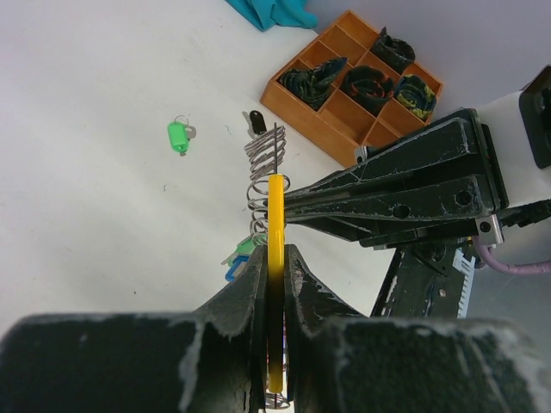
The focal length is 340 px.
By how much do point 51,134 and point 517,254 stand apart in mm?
761

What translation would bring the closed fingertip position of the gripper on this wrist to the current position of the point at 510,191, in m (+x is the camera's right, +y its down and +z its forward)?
(0.126, -0.027, 0.030)

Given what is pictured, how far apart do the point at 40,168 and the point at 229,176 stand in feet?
0.697

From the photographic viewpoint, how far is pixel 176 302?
353mm

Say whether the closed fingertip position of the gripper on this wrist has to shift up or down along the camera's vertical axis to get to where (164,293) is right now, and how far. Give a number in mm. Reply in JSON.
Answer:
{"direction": "down", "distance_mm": 73}

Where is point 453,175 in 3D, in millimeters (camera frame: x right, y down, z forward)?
(97, -17, 188)

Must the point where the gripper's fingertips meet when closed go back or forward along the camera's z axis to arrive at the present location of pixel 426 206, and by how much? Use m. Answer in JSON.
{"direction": "forward", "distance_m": 0.034}

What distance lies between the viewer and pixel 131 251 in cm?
35.8

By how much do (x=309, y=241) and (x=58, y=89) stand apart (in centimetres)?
37.2

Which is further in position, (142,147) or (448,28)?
(448,28)

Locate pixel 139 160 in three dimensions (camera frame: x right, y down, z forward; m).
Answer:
(-0.173, -0.056, 0.412)

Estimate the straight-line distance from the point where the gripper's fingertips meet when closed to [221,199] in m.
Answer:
0.293

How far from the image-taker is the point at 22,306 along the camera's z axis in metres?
0.300

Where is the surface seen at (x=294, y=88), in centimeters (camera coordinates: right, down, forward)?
(2.1, -17.7, 50.4)

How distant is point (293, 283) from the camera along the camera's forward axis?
97mm

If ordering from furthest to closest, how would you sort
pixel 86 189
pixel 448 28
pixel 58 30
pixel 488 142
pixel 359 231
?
pixel 448 28, pixel 58 30, pixel 86 189, pixel 359 231, pixel 488 142

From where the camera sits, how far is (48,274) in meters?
0.319

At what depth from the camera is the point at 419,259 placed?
20.10 inches

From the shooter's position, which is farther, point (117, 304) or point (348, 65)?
point (348, 65)

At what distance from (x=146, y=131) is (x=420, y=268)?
436 mm

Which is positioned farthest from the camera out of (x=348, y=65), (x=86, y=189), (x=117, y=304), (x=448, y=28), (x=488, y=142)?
(x=448, y=28)

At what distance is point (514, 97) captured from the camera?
172 mm

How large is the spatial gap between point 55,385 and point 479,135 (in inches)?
8.02

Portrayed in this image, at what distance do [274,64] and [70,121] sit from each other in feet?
1.141

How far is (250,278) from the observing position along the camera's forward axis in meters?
0.101

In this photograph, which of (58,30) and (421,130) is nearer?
(421,130)

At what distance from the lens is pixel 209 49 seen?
553 mm
